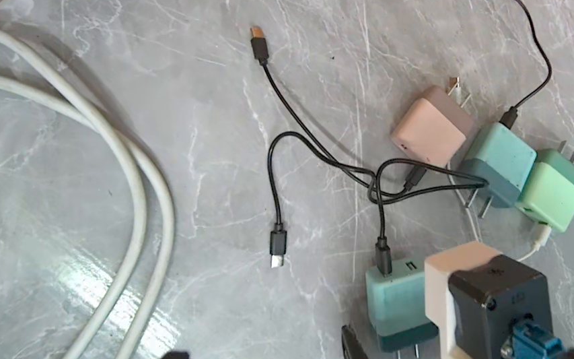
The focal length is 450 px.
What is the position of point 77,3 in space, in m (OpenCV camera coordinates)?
(-0.130, -0.108, 0.311)

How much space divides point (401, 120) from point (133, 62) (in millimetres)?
179

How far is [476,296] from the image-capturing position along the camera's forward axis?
171mm

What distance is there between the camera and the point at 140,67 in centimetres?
31.1

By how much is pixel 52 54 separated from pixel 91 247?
0.11 m

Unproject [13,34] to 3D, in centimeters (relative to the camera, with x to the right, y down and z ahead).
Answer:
(-16.2, -8.6, 30.7)

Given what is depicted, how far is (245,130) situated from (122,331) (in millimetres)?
132

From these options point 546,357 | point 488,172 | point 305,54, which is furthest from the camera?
point 305,54

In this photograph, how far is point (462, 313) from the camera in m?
0.18

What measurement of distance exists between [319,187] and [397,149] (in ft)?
0.20

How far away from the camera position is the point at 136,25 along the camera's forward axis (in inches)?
12.30

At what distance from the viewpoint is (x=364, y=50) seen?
323 millimetres

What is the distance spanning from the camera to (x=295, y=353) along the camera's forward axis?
1.020 ft

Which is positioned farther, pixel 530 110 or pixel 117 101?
pixel 530 110

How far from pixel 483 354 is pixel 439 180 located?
163mm

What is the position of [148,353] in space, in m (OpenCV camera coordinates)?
(-0.077, 0.094, 0.305)

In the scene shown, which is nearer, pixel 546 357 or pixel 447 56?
pixel 546 357

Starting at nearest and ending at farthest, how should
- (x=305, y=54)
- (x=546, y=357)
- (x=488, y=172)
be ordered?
(x=546, y=357) < (x=488, y=172) < (x=305, y=54)

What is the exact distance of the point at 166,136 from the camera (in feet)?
1.02

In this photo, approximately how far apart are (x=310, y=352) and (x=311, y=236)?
0.225 ft

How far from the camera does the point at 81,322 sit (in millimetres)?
302

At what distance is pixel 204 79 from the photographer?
12.34 inches
